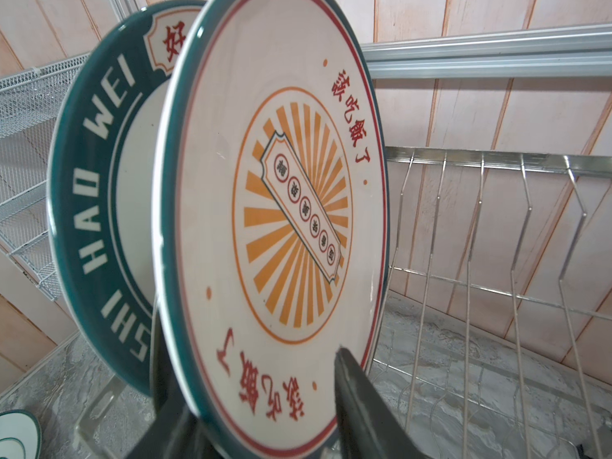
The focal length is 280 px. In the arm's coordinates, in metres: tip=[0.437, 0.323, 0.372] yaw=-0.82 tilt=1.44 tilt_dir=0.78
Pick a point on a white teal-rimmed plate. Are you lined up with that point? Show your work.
White teal-rimmed plate: at (109, 114)
Going straight down, the gripper lands at: (271, 368)
Gap right in the image ~ -0.047 m
Gap up in the image ~ 0.056 m
Image right, in the arm's axes = (cos(yaw), sin(yaw)) = (cos(-0.82), sin(-0.82)) = (0.682, -0.731)
Image up, in the arm's axes = (-sin(yaw), cos(yaw)) = (0.731, 0.682)
Move = gap right * image right + gap up * image up = -0.047 * (0.682, -0.731) + 0.056 * (0.731, 0.682) = (0.009, 0.073) m
Goal = tip + move = (0.437, 0.323) + (0.009, 0.073) = (0.446, 0.396) m
Length of the move = sqrt(0.009**2 + 0.073**2) = 0.074 m
Lined up (within 0.02 m)? 0.074 >= 0.02, so no
